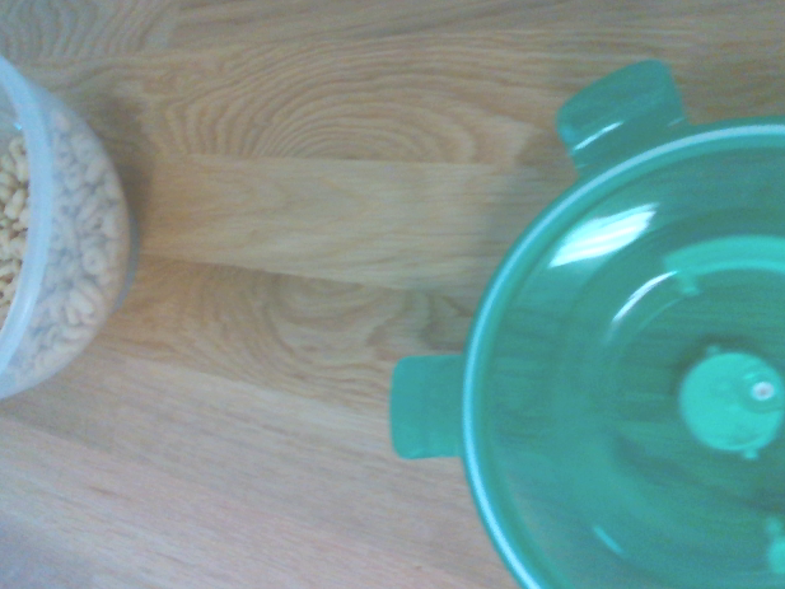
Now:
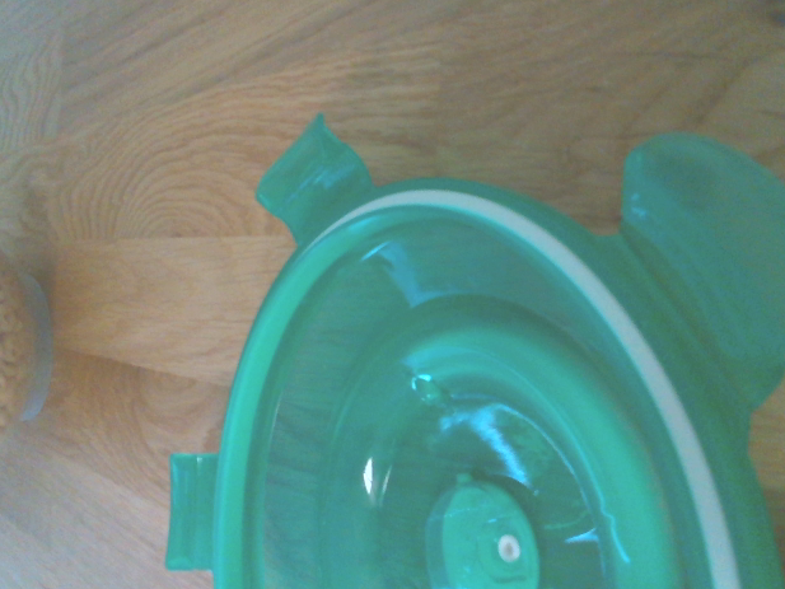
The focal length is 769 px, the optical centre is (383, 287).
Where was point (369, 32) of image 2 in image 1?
[621, 10]
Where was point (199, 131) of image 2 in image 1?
[390, 69]
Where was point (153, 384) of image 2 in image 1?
[300, 289]
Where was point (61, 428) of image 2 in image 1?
[144, 331]
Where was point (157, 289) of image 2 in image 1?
[314, 204]
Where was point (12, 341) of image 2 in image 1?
[124, 239]
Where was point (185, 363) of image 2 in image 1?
[348, 270]
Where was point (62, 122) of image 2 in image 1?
[177, 40]
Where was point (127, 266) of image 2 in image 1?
[271, 182]
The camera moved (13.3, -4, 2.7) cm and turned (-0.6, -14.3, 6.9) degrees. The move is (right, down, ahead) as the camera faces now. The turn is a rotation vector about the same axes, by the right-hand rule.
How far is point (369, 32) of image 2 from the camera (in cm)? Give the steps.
Same point in image 1: (621, 10)
Lens distortion: small
Corrected for the turn = (621, 10) rotated by (0.6, 14.3, -6.9) degrees = (813, -74)
Shift in x = 813 - 369 = 444 px
Pixels from centre = 813 - 383 = 430 px
Depth = (focal length * move right - pixels from centre * move ahead) / shift = (769 * 13.3 - 430 * 2.7) / 444 = (10227.7 - 1161) / 444 = 9066.7 / 444 = 20.4 cm
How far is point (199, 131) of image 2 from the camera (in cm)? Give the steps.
Same point in image 1: (390, 69)
Lens distortion: small
Corrected for the turn = (390, 69) rotated by (0.6, 14.3, -6.9) degrees = (558, 43)
Shift in x = 558 - 199 = 359 px
Pixels from centre = 558 - 383 = 175 px
Depth = (focal length * move right - pixels from centre * move ahead) / shift = (769 * 13.3 - 175 * 2.7) / 359 = (10227.7 - 472.5) / 359 = 9755.2 / 359 = 27.2 cm
